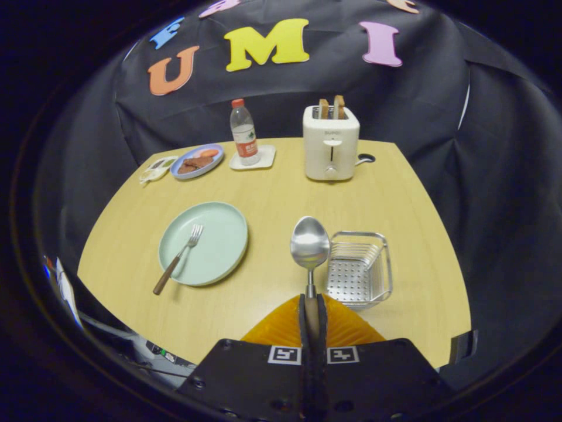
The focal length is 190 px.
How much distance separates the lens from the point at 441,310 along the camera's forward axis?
7.12 inches

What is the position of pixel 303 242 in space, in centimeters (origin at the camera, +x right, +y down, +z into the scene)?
(2.0, 3.4, 17.1)

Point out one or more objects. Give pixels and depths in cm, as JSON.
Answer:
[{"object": "plate", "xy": [226, 225], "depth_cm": 38.9}, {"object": "holder", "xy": [359, 268], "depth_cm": 28.1}, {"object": "spoon", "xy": [310, 244], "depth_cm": 16.9}, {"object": "toaster", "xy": [330, 143], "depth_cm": 36.0}]

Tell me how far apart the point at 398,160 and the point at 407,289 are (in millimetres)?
472

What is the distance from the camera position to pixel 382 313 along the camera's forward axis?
213 mm

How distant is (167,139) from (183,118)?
0.18 metres

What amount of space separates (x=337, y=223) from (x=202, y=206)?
0.998 ft

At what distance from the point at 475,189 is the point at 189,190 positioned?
1.07 m

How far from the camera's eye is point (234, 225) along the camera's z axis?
0.38 meters

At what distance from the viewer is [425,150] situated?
65.6 centimetres

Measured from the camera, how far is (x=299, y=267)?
1.009ft

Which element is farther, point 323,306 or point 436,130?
point 436,130

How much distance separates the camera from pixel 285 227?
37.7 centimetres

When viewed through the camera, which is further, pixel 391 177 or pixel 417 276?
pixel 391 177

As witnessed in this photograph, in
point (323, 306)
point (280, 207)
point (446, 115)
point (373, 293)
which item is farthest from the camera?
point (446, 115)

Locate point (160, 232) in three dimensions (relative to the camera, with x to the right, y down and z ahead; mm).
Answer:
(-318, 61, 410)

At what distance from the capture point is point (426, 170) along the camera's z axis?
710 millimetres

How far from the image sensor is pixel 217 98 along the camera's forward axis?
26.39 inches
